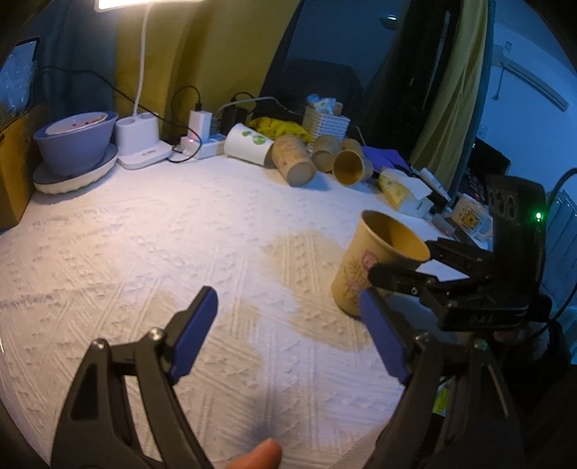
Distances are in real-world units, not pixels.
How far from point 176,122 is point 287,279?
389 mm

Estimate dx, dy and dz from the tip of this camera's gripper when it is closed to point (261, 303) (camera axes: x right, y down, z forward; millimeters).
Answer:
(-22, 26, 53)

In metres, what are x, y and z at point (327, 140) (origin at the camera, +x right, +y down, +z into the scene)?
(0.092, -0.209, 0.459)

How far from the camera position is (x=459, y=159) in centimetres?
87.1

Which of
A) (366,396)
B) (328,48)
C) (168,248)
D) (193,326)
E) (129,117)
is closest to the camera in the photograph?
(193,326)

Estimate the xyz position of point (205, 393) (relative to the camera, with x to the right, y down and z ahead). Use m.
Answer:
(-0.054, 0.106, 0.111)

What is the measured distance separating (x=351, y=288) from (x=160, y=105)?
1.436ft

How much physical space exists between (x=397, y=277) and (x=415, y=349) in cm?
7.9

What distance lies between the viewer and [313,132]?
522 millimetres

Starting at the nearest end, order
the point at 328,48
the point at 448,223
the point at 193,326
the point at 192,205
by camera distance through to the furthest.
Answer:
1. the point at 193,326
2. the point at 192,205
3. the point at 448,223
4. the point at 328,48

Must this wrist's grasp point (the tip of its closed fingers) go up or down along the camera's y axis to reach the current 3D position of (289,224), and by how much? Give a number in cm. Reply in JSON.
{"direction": "up", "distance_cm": 4.6}

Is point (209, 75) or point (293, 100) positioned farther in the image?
point (293, 100)

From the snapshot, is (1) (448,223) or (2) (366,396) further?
(1) (448,223)

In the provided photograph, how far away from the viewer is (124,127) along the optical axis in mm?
266

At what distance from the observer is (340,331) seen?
179 millimetres

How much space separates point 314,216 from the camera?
1.041 ft

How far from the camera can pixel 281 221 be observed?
0.938 ft

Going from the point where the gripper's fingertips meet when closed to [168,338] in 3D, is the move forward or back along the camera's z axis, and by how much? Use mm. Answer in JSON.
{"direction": "back", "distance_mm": 61}

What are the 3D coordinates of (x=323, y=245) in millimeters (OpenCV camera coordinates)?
(45, 15, 269)

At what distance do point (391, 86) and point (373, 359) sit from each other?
4.091 feet

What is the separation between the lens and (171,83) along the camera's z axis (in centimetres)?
30.1

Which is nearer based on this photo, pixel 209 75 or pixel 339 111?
pixel 209 75

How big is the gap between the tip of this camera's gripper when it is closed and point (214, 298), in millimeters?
44

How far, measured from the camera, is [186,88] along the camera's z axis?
13.24 inches

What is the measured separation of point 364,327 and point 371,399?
0.073 meters

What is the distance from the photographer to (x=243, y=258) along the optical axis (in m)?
0.220

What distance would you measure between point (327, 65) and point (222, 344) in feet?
2.547
